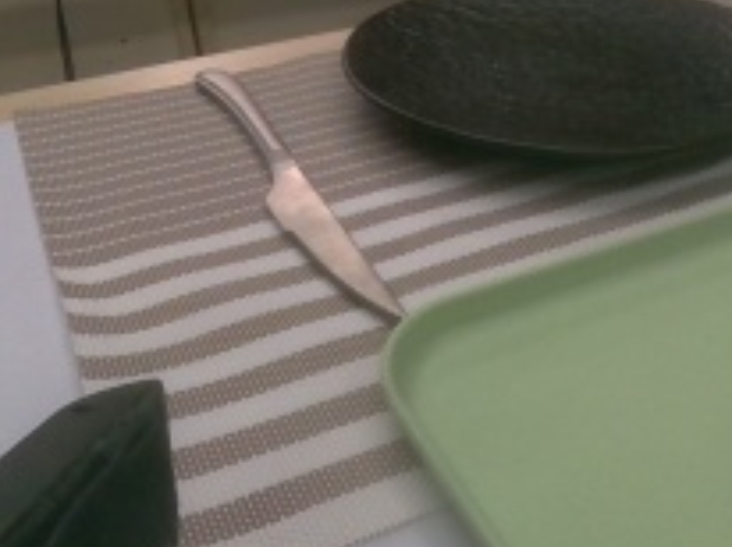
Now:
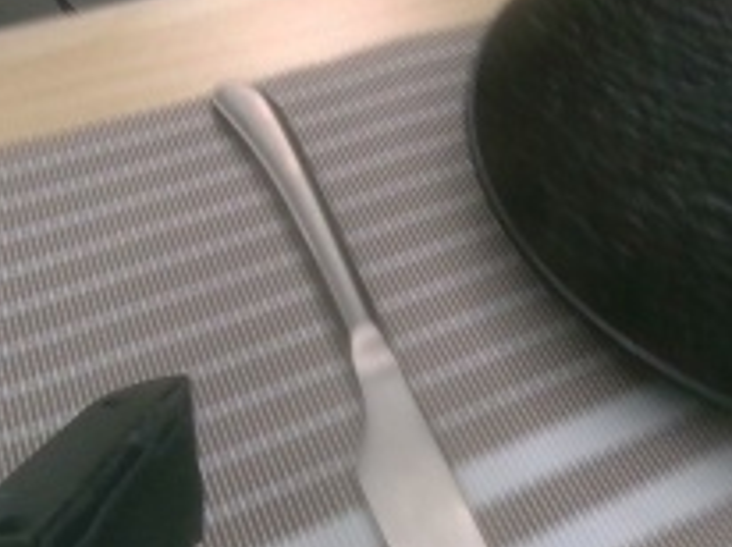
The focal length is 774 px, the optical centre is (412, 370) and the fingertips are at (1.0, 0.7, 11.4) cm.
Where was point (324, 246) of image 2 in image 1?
[259, 129]
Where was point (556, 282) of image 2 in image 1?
[403, 112]
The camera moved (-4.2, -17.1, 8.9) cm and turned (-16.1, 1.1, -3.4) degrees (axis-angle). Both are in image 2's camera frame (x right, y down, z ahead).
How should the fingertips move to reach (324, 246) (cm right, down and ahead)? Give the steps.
Same point in image 1: (259, 129)
Lens distortion: small
Corrected for the turn = (259, 129) rotated by (16.1, -1.1, 3.4) degrees = (244, -153)
Shift in y = -153 − 246 = -399 px
Pixels from centre = -153 − 370 = -523 px
Depth = (focal length × move down − pixels from centre × move ahead) ÷ shift = (774 × (-17.1) − (-523) × 8.9) ÷ (-399) = (-13235.4 − (-4654.7)) ÷ (-399) = -8580.7 ÷ (-399) = 21.5 cm
Right of the camera = (x − centre x) × depth ÷ focal length = (324 − 412) × 21.5 ÷ 774 = -2.4 cm
Down from the camera = (y − centre y) × depth ÷ focal length = (246 − 370) × 21.5 ÷ 774 = -3.4 cm
Offset = (right, down, depth) − fingertips = (-2.4, -3.4, 21.5) − (1.0, 0.7, 11.4) = (-3.4, -4.1, 10.1) cm
Between the fingers? no
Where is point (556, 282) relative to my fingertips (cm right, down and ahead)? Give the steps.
Same point in image 1: (403, 112)
Lens distortion: small
Corrected for the turn = (403, 112) rotated by (16.1, -1.1, 3.4) degrees = (410, -163)
Shift in y = -163 − 282 = -445 px
Pixels from centre = -163 − 370 = -533 px
Depth = (focal length × move down − pixels from centre × move ahead) ÷ shift = (774 × (-17.1) − (-533) × 8.9) ÷ (-445) = (-13235.4 − (-4743.7)) ÷ (-445) = -8491.7 ÷ (-445) = 19.1 cm
Right of the camera = (x − centre x) × depth ÷ focal length = (556 − 412) × 19.1 ÷ 774 = 3.6 cm
Down from the camera = (y − centre y) × depth ÷ focal length = (282 − 370) × 19.1 ÷ 774 = -2.2 cm
Offset = (right, down, depth) − fingertips = (3.6, -2.2, 19.1) − (1.0, 0.7, 11.4) = (2.6, -2.9, 7.7) cm
Between the fingers? no
